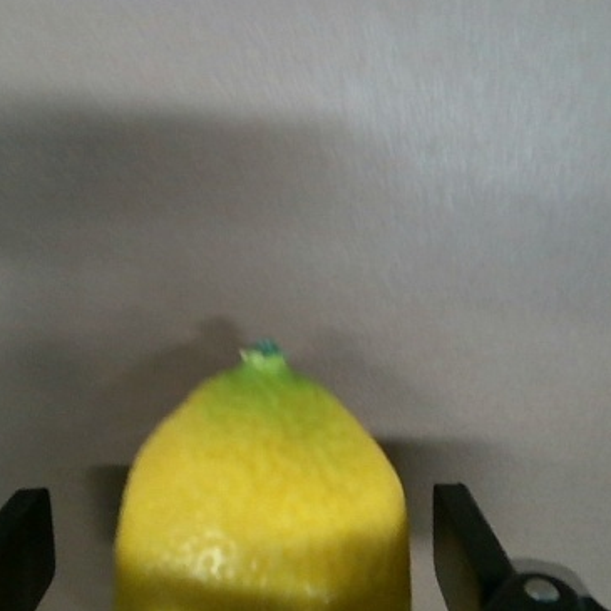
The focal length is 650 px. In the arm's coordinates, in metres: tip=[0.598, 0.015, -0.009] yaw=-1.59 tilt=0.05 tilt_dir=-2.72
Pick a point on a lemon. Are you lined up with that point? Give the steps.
Lemon: pixel (263, 526)
Going straight down, the gripper lands at: (244, 494)
Error right in the image ≈ 0.006 m
Error up in the image ≈ 0.024 m, ignoring height (the point only appears below the landing spot because of the viewpoint)
Image right, in the arm's axes = (cos(yaw), sin(yaw)) = (cos(-1.59), sin(-1.59)) = (-0.019, -1.000)
Image up, in the arm's axes = (-sin(yaw), cos(yaw)) = (1.000, -0.019)
Move = error right × image right + error up × image up = 0.006 × (-0.019, -1.000) + 0.024 × (1.000, -0.019) = (0.024, -0.006) m
Goal = tip + move = (0.598, 0.015) + (0.024, -0.006) = (0.622, 0.009) m
Distance to move = √(0.024² + (-0.006)²) = 0.025 m
Lined up (within 0.02 m)? 0.025 ≥ 0.02, so no
